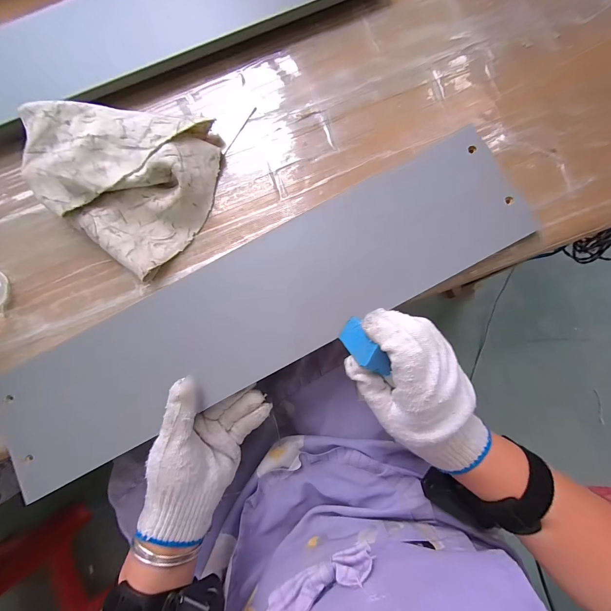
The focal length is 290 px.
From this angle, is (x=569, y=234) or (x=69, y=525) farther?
(x=69, y=525)

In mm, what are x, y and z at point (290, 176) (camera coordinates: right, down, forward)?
(-17, -142, 320)

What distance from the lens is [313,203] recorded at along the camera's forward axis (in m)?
0.313

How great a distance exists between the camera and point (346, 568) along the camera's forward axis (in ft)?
0.667

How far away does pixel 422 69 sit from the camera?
325mm

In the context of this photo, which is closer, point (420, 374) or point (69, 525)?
point (420, 374)

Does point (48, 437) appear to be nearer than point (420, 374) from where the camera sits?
No

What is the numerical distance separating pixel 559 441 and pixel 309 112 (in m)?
1.378

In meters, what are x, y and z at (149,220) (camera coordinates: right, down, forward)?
(-0.170, -0.092, 0.318)

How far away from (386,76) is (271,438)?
480 millimetres

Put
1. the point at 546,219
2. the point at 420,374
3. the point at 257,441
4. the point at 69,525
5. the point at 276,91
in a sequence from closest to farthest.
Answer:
the point at 420,374 → the point at 546,219 → the point at 276,91 → the point at 257,441 → the point at 69,525

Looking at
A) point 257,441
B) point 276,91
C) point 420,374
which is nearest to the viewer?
point 420,374

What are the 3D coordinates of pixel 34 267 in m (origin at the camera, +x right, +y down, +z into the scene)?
(-0.307, -0.043, 0.331)

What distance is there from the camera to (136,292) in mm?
313

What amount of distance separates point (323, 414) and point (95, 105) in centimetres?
43.5

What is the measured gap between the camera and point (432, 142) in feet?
0.997

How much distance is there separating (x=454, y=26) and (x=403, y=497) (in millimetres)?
527

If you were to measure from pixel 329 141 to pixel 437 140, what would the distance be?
113mm

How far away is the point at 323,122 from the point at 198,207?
0.552ft

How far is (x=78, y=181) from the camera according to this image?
29.7 cm

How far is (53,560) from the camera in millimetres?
890

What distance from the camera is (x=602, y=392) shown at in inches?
43.60

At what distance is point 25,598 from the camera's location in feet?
3.459
